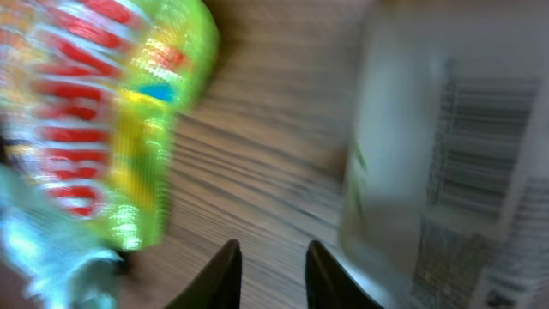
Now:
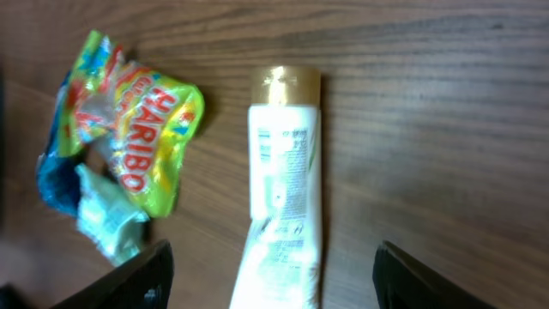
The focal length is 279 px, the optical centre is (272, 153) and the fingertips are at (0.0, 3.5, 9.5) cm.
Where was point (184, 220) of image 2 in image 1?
[182, 247]
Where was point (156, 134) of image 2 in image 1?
[104, 101]
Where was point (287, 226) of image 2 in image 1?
out of view
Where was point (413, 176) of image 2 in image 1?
out of view
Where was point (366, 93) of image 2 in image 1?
out of view
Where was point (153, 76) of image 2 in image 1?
out of view
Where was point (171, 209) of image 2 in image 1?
[158, 233]
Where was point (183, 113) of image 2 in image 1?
[158, 51]
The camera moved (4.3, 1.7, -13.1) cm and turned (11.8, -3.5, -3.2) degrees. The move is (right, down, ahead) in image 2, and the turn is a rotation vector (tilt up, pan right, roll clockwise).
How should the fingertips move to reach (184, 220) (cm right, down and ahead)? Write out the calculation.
Same point in image 1: (182, 247)
Lens distortion: small
Without the rotation = (182, 247) rotated by (-11.8, 3.5, 3.2) degrees = (186, 309)
Parallax in y = 309 - 220 = 89 px
Pixels from centre = 309 - 153 = 156 px
Depth = (focal length × move down - pixels from centre × move ahead) / parallax = (279 × 1.7 - 156 × (-13.1)) / 89 = (474.3 - (-2043.6)) / 89 = 2517.9 / 89 = 28.3 cm
Right of the camera = (x - centre x) × depth / focal length = (184 - 272) × 28.3 / 279 = -8.9 cm
Down from the camera = (y - centre y) × depth / focal length = (220 - 153) × 28.3 / 279 = 6.8 cm
Offset = (right, down, depth) - fingertips = (-8.9, 6.8, 28.3) - (0.0, 3.5, 9.5) = (-8.9, 3.3, 18.8) cm
Would closing now pinch that exact spot? no
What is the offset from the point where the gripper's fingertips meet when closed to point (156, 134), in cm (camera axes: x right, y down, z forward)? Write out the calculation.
Same point in image 1: (104, 101)
Lens distortion: small
Without the rotation = (104, 101) rotated by (-11.8, 3.5, 3.2) degrees = (131, 151)
Parallax in x = 131 - 156 = -25 px
Pixels from centre = 131 - 272 = -141 px
Depth = (focal length × move right - pixels from centre × move ahead) / parallax = (279 × 4.3 - (-141) × (-13.1)) / (-25) = (1199.7 - 1847.1) / (-25) = -647.4 / (-25) = 25.9 cm
Right of the camera = (x - centre x) × depth / focal length = (156 - 272) × 25.9 / 279 = -10.8 cm
Down from the camera = (y - centre y) × depth / focal length = (134 - 153) × 25.9 / 279 = -1.8 cm
Offset = (right, down, depth) - fingertips = (-10.8, -1.8, 25.9) - (0.0, 3.5, 9.5) = (-10.8, -5.3, 16.4) cm
Would closing now pinch that exact spot? no
